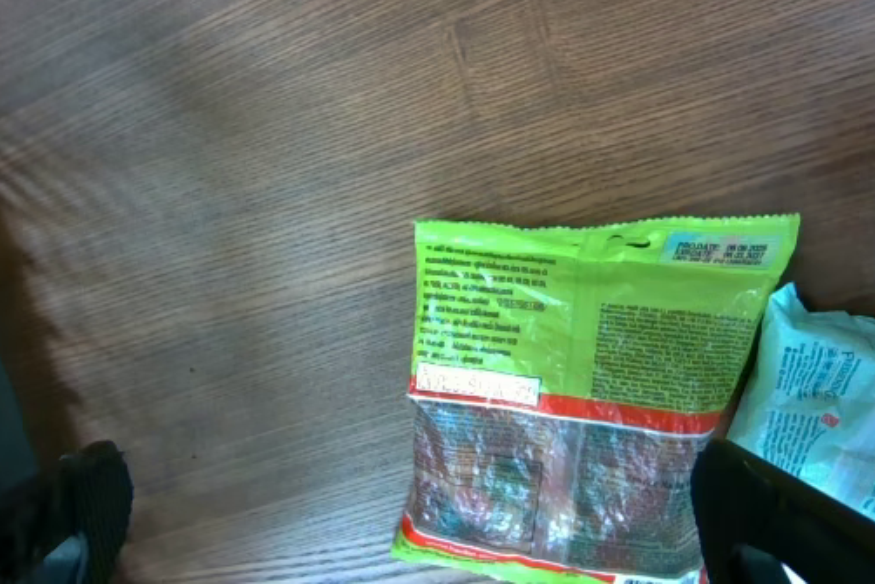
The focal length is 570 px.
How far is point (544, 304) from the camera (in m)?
0.222
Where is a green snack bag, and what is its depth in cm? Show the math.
Position in the image: (590, 323)
Opposite edges: (410, 380), (723, 404)
Apparent span = √((723 - 410)² + (404 - 380)²) = 314 px
Real span ≈ 12.2 cm
Distance from the camera = focal length · real span / apparent span = 570 · 12.2 / 314 = 22.1 cm
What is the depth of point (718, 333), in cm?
21.4
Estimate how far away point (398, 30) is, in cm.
24.4
